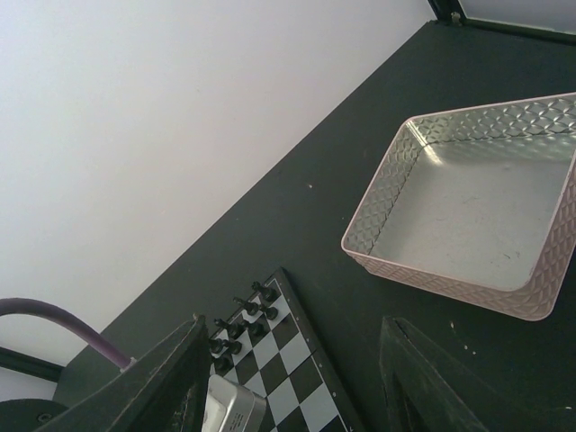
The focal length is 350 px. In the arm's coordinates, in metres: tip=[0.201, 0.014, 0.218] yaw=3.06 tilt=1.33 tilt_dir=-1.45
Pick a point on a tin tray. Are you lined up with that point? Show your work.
Tin tray: pixel (464, 215)
Spot straight below the gripper: below the picture
Offset right in the picture ≈ 0.031 m
Offset up in the picture ≈ 0.194 m
Picture right, in the arm's axes = (cos(yaw), sin(yaw)) = (cos(3.06), sin(3.06)) = (-0.997, 0.082)
Picture up, in the arm's axes = (-sin(yaw), cos(yaw)) = (-0.082, -0.997)
Move = offset right × picture right + offset up × picture up = 0.031 × (-0.997, 0.082) + 0.194 × (-0.082, -0.997) = (-0.047, -0.191) m
New position = tip + move = (0.201, 0.014) + (-0.047, -0.191) = (0.154, -0.177) m
Length of the move = √((-0.047)² + (-0.191)²) = 0.197 m
Lined up (within 0.02 m)? 0.197 ≥ 0.02, so no
